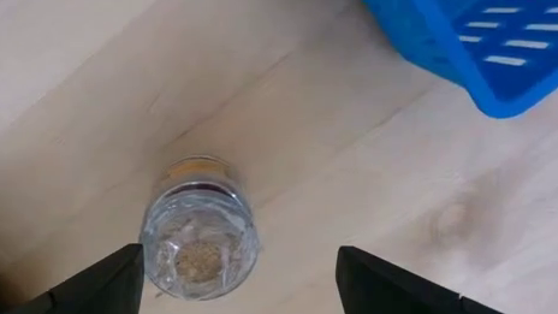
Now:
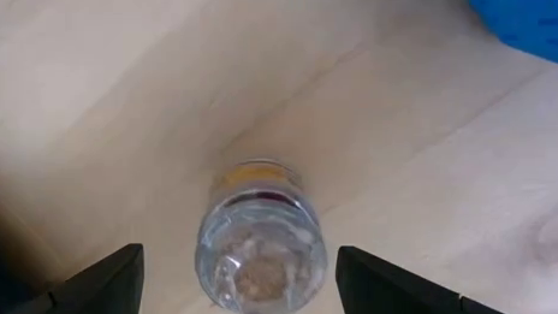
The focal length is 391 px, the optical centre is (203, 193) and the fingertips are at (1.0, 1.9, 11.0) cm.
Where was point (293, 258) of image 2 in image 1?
[227, 241]
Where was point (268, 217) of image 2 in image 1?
[205, 205]
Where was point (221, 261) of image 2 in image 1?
[162, 246]
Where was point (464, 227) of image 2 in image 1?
[380, 217]
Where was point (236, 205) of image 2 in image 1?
[176, 195]
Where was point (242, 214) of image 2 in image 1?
[181, 203]
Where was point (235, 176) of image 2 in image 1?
[176, 170]
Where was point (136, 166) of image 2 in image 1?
[82, 161]
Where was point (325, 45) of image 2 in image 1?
[257, 52]
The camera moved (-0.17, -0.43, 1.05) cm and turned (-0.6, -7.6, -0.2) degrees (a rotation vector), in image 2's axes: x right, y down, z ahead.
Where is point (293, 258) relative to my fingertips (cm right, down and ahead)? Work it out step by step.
Match in image 1: (227, 241)
Lens distortion: small
Without the rotation = (227, 241) rotated by (0.6, 7.6, 0.2) degrees = (280, 238)
Shift in y = 238 − 258 = -20 px
Pixels from centre = 238 − 193 = 45 px
Depth = (focal length × move down − pixels from centre × move ahead) / shift = (391 × (-0.43) − 45 × 1.05) / (-20) = (-168.13 − 47.25) / (-20) = -215.38 / (-20) = 10.8 cm
Right of the camera = (x − centre x) × depth / focal length = (293 − 203) × 10.8 / 391 = 2.5 cm
Down from the camera = (y − centre y) × depth / focal length = (258 − 193) × 10.8 / 391 = 1.8 cm
Offset = (right, down, depth) − fingertips = (2.5, 1.8, 10.8) − (1.0, 1.9, 11.0) = (1.5, -0.1, -0.2) cm
Is that point where the fingertips would close? yes
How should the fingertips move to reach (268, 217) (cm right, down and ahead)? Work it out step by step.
Match in image 1: (205, 205)
Lens distortion: small
Without the rotation = (205, 205) rotated by (0.6, 7.6, 0.2) degrees = (257, 201)
Shift in y = 201 − 217 = -16 px
Pixels from centre = 201 − 193 = 8 px
Depth = (focal length × move down − pixels from centre × move ahead) / shift = (391 × (-0.43) − 8 × 1.05) / (-16) = (-168.13 − 8.4) / (-16) = -176.53 / (-16) = 11.0 cm
Right of the camera = (x − centre x) × depth / focal length = (268 − 203) × 11.0 / 391 = 1.8 cm
Down from the camera = (y − centre y) × depth / focal length = (217 − 193) × 11.0 / 391 = 0.7 cm
Offset = (right, down, depth) − fingertips = (1.8, 0.7, 11.0) − (1.0, 1.9, 11.0) = (0.8, -1.2, 0.0) cm
Is that point where the fingertips would close? maybe
